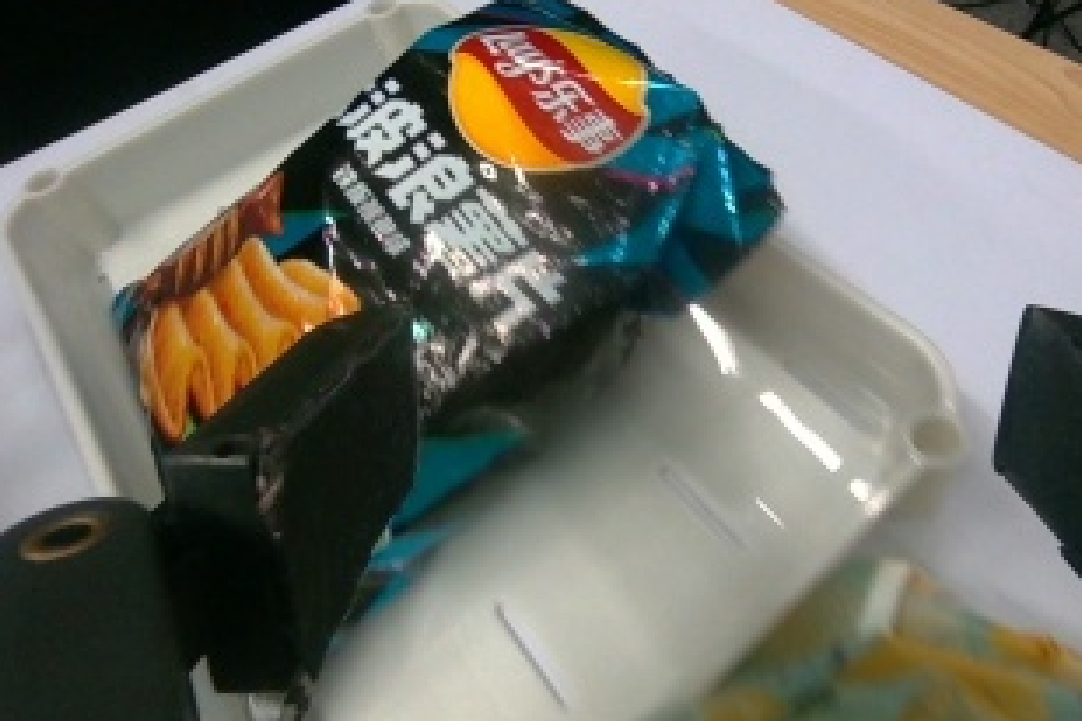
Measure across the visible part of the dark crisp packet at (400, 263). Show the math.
Physical size ~ 17.7 cm
Opposite edges: (153, 414), (688, 88)
Size in pixels = sqrt((688 - 153)**2 + (414 - 88)**2) = 626 px
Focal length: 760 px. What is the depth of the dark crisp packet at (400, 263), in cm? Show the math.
Distance = focal length * physical size / size in pixels = 760 * 17.7 / 626 = 21.5 cm
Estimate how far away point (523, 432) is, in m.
0.206
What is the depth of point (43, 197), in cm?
30.7
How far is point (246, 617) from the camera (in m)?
0.066
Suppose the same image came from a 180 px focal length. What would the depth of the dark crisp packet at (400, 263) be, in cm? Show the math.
Distance = focal length * physical size / size in pixels = 180 * 17.7 / 626 = 5.1 cm
